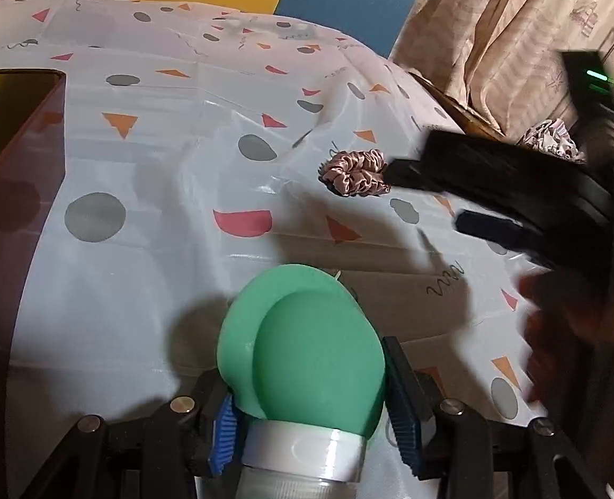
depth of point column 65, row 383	3.1 in
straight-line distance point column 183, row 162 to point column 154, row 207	1.6 in
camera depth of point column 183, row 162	6.9 in
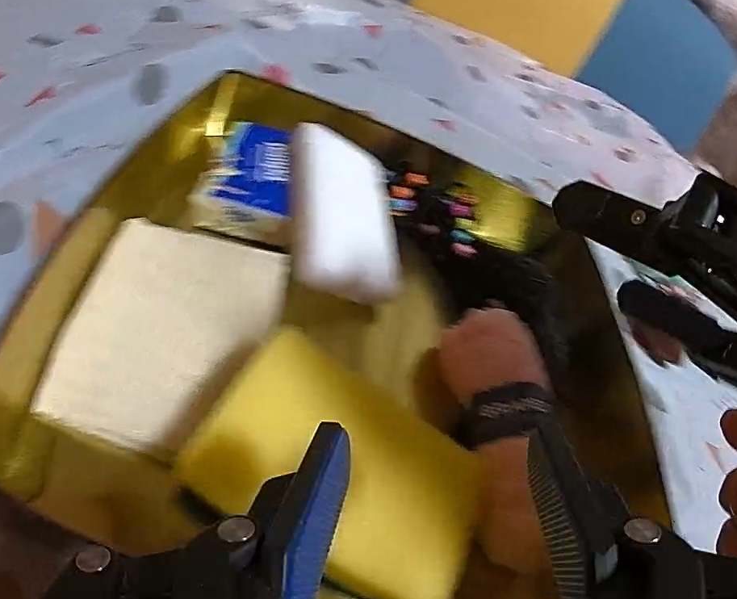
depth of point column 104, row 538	5.6 in
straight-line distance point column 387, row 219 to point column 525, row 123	19.8 in
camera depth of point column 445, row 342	9.5 in
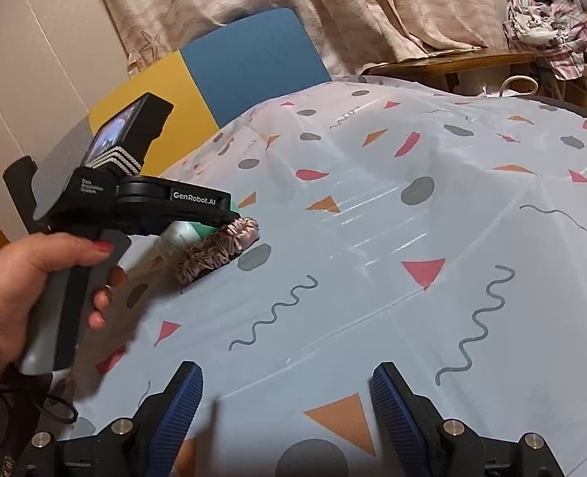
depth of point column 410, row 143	10.9 in
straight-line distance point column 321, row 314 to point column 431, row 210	4.3 in
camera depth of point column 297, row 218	10.2 in
